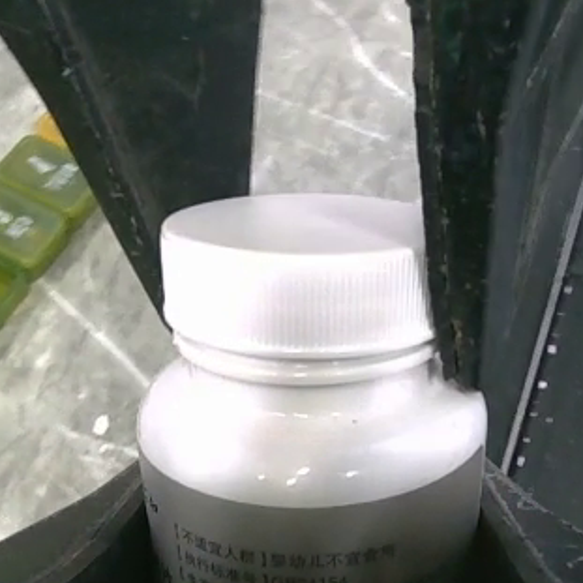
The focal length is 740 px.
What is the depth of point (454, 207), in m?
0.08
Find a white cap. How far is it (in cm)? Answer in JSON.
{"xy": [312, 274], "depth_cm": 8.0}
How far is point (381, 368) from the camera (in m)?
0.09
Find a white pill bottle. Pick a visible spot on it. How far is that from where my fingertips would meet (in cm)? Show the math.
Where the fingertips would meet: pixel (328, 459), depth ≈ 14.9 cm
White pill bottle: pixel (312, 452), depth ≈ 8.5 cm
Forward = object depth - fingertip depth = 8.5 - 14.9 = -6.4 cm
Right of the fingertips ≈ 0.1 cm
Down from the fingertips ≈ -0.8 cm
Total distance = sqrt(forward^2 + right^2 + down^2) = sqrt((-6.4)^2 + 0.1^2 + (-0.8)^2) = 6.5 cm
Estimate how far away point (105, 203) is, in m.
0.10
